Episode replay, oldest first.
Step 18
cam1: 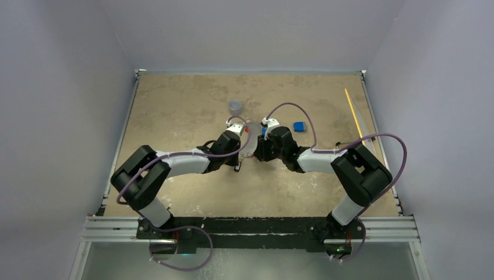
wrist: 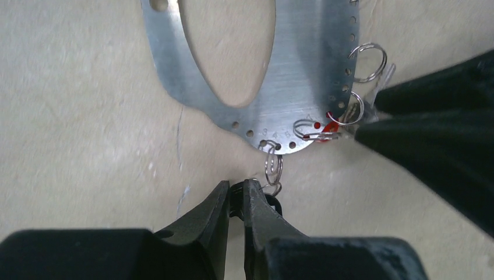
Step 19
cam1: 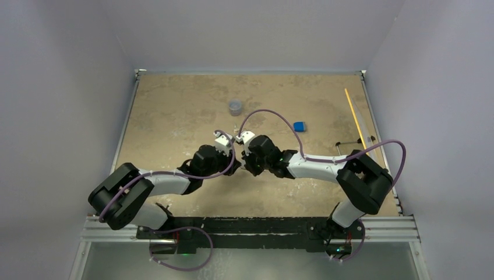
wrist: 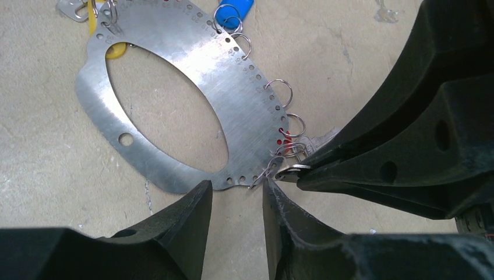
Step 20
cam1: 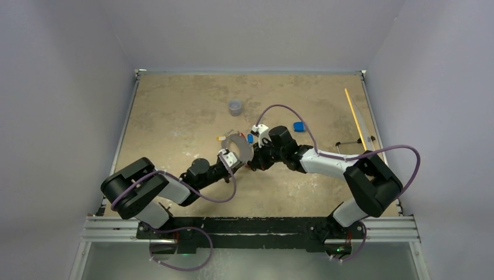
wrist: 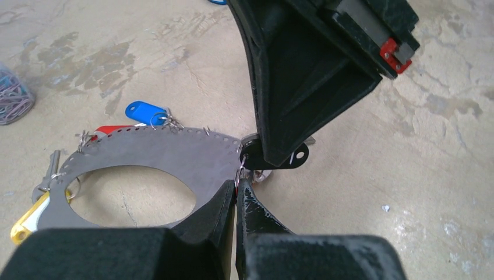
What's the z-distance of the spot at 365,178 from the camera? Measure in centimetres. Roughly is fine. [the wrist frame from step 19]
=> 10 centimetres
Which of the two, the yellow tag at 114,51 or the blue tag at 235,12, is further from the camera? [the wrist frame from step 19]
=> the blue tag
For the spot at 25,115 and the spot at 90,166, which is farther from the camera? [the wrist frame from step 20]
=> the spot at 25,115
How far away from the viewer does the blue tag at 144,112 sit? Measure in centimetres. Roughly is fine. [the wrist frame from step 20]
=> 25 centimetres
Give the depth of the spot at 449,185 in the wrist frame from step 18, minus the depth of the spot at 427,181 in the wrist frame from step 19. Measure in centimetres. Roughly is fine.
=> 4 centimetres
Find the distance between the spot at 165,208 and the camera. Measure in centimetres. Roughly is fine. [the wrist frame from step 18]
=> 15 centimetres
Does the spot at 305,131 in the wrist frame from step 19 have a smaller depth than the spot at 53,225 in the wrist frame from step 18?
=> no
